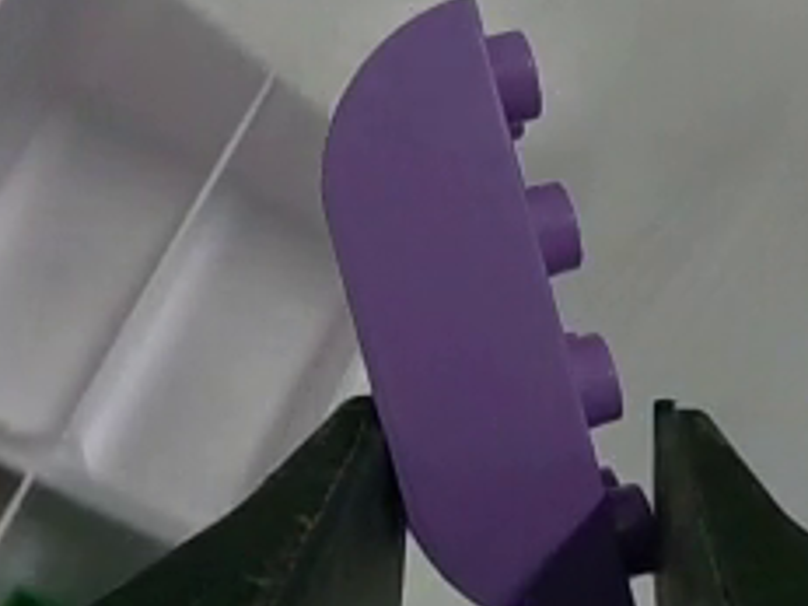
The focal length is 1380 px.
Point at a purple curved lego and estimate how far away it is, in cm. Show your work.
Location: (452, 246)
Edges: (363, 361), (553, 311)
Span in pixels = √((553 − 363)² + (361 − 311)²) = 196 px
True span ≈ 1.8 cm
Depth = focal length × true span / span in pixels = 1380 × 1.8 / 196 = 12.7 cm
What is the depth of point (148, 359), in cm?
36.1
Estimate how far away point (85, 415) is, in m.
0.347
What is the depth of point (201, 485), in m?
0.360
